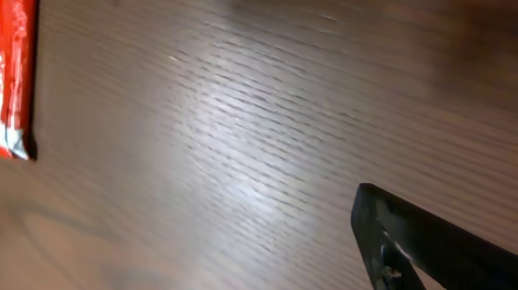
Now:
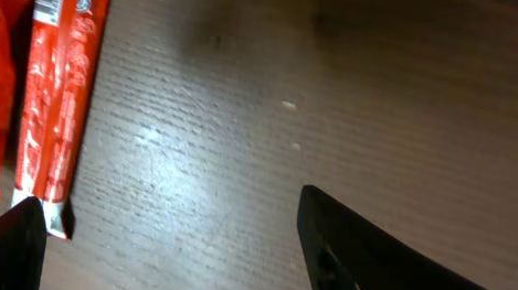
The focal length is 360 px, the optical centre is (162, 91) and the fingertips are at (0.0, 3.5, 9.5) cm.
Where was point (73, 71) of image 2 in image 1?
[16, 24]
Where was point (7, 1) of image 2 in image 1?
out of view
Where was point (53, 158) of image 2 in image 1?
[10, 93]
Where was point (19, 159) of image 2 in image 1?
out of view
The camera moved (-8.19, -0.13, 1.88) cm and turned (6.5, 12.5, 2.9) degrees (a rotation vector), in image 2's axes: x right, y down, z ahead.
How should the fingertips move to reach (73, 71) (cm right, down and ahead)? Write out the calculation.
In image 1: (16, 24)
Lens distortion: small
Without the rotation = (16, 24) rotated by (-6.5, -12.5, -2.9) degrees = (-86, 70)
Shift in x = -86 - 73 = -159 px
Pixels from centre = -86 - 162 = -248 px
Depth = (focal length · move right - pixels from centre · move ahead) / shift = (360 · (-8.19) - (-248) · 1.88) / (-159) = (-2948.4 - (-466.24)) / (-159) = -2482.16 / (-159) = 15.6 cm
Right of the camera = (x - centre x) · depth / focal length = (73 - 162) · 15.6 / 360 = -3.9 cm
Down from the camera = (y - centre y) · depth / focal length = (71 - 91) · 15.6 / 360 = -0.9 cm
From the fingertips = (right, down, depth) - fingertips = (-3.9, -0.9, 15.6) - (0.0, 3.5, 9.5) = (-3.9, -4.4, 6.1) cm
Between the fingers? no
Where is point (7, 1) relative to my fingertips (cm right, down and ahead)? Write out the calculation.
In image 1: out of view, so can't triangulate
Depth by eye ≈ 14.0 cm
Right of the camera = (x - centre x) · depth / focal length = (7 - 162) · 14.0 / 360 = -6.0 cm
Down from the camera = (y - centre y) · depth / focal length = (1 - 91) · 14.0 / 360 = -3.5 cm
From the fingertips = (right, down, depth) - fingertips = (-6.0, -3.5, 14.0) - (0.0, 3.5, 9.5) = (-6.0, -7.0, 4.5) cm
Between the fingers? no
